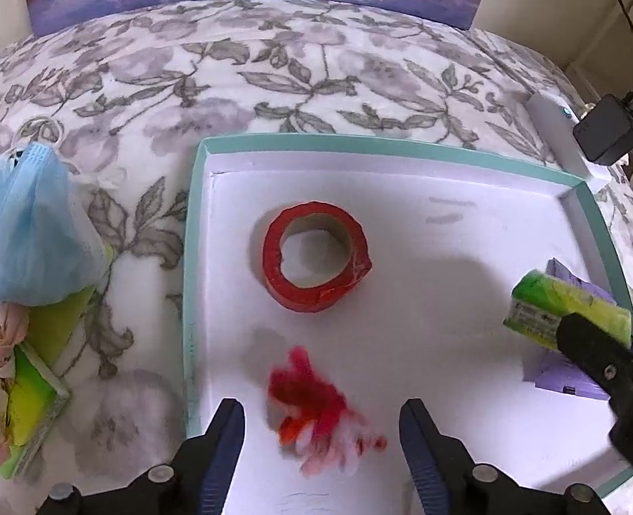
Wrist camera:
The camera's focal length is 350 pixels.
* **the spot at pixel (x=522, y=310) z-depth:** 6 in
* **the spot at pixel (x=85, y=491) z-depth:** 5 in
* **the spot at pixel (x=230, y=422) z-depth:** 4 in
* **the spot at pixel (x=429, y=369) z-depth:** 7 in
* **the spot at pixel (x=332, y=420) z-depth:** 6 in
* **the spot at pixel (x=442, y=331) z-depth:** 7 in
